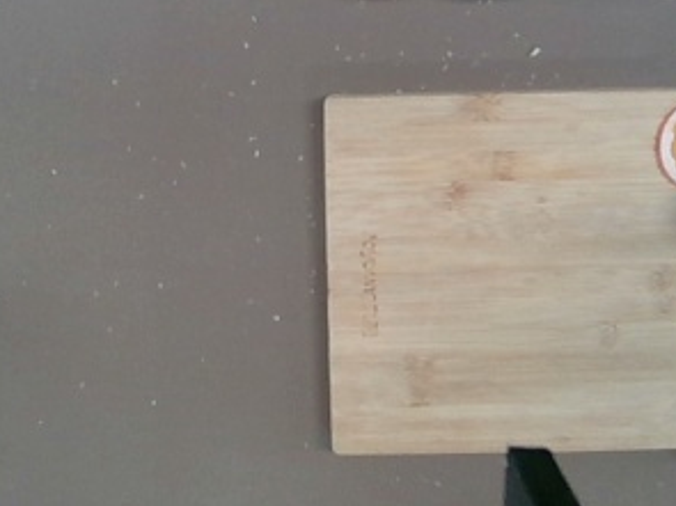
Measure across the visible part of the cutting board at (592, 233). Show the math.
True size ≈ 23.5 cm
Edge pixels: (590, 93), (597, 450)
Apparent size = √((597 - 590)² + (450 - 93)²) = 357 px
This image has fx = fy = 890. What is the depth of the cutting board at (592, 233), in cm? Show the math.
Depth = focal length · true size / apparent size = 890 · 23.5 / 357 = 58.6 cm
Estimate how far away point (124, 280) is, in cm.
58.2
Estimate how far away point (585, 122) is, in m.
0.542
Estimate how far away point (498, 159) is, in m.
0.547
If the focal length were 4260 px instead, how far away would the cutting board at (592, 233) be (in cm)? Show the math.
Depth = focal length · true size / apparent size = 4260 · 23.5 / 357 = 280.4 cm
